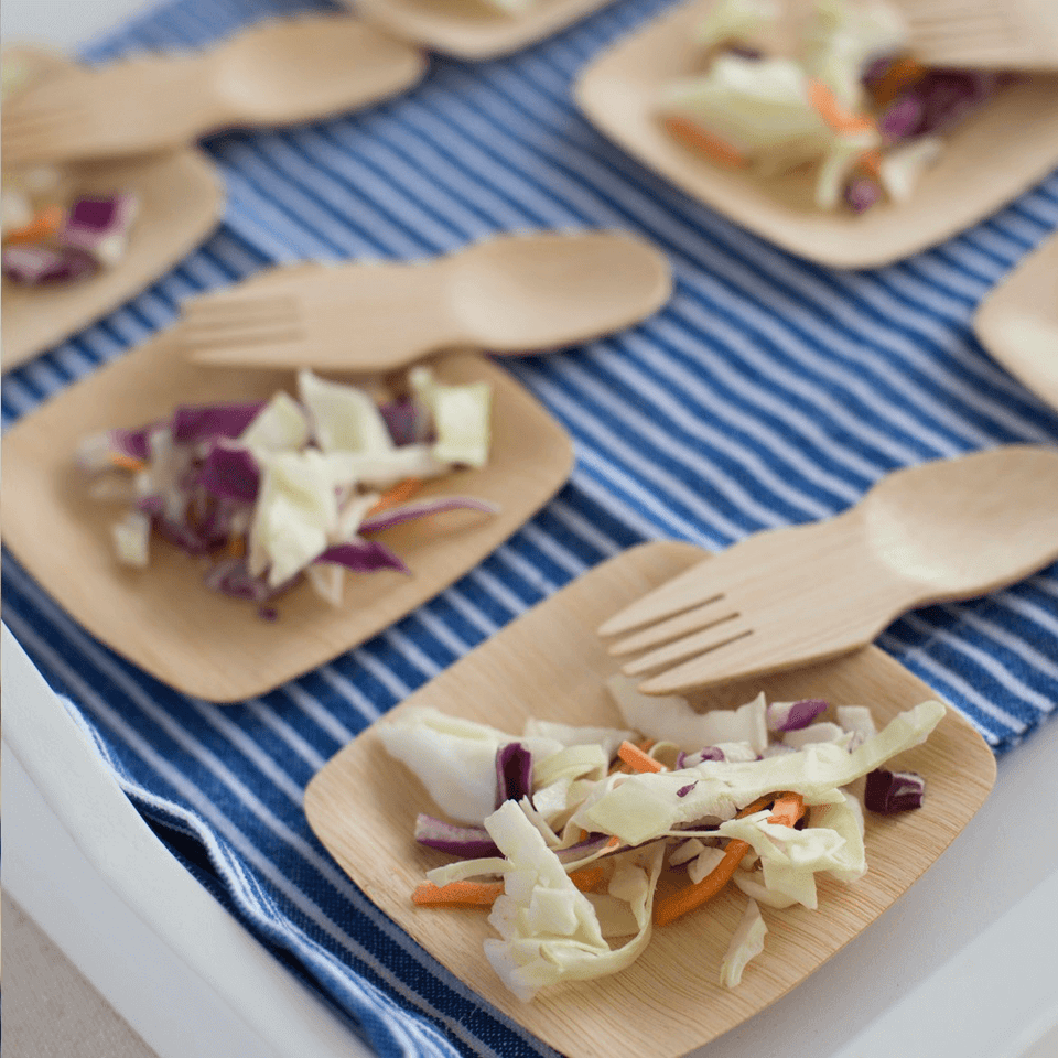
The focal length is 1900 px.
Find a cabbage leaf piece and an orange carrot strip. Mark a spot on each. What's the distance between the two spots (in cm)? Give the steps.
Cabbage leaf piece: at (746, 780), depth: about 31.8 cm
Orange carrot strip: at (730, 861), depth: about 31.9 cm
Offset across the image: about 1.4 cm
Depth offset = 31.9 - 31.8 = 0.1 cm
Total distance = sqrt(offset across the image^2 + depth offset^2) = sqrt(1.4^2 + 0.1^2) = 1.4 cm
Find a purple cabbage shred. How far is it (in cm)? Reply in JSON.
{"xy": [364, 557], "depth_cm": 37.3}
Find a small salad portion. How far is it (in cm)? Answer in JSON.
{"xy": [647, 821], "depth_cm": 31.3}
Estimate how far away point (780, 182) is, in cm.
43.9
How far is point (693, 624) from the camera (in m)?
0.349
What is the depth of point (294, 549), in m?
0.366
